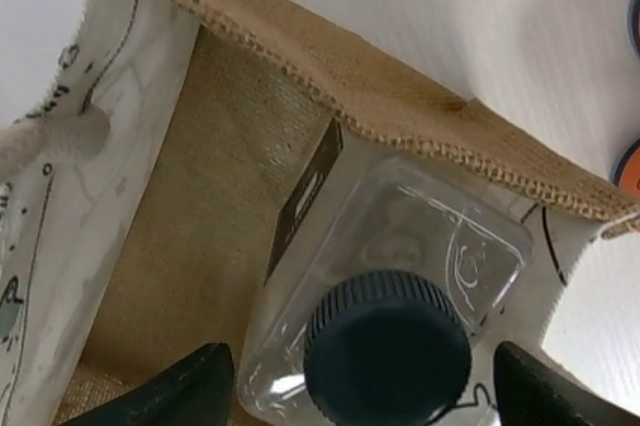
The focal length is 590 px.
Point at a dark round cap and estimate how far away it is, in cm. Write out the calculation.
Position in the image: (387, 345)
Endpoints: (304, 353), (470, 353)
Apparent size = 470 - 304 = 166 px
Real size ≈ 3.4 cm
Distance from the camera = focal length * real size / apparent size = 590 * 3.4 / 166 = 12.1 cm
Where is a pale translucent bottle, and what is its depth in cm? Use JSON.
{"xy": [404, 259], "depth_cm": 12.8}
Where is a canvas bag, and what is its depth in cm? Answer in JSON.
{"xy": [214, 79], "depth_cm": 26.1}
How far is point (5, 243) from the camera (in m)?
0.13
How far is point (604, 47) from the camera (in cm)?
26.8
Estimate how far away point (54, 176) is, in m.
0.15
